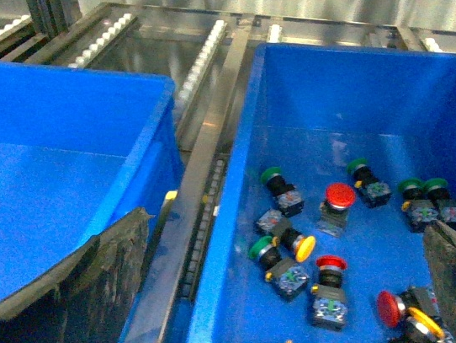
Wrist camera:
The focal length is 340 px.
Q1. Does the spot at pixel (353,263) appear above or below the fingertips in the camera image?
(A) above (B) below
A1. (B) below

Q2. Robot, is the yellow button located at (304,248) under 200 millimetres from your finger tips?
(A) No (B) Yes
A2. (A) No

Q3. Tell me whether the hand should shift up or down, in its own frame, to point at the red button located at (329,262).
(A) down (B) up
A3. (A) down

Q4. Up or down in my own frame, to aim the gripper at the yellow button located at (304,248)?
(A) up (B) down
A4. (B) down

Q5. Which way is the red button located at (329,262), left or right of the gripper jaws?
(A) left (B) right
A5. (B) right

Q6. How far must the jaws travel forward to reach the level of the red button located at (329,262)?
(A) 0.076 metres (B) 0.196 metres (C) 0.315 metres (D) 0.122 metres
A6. (B) 0.196 metres

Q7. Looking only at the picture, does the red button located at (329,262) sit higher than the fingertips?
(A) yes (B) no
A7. (B) no

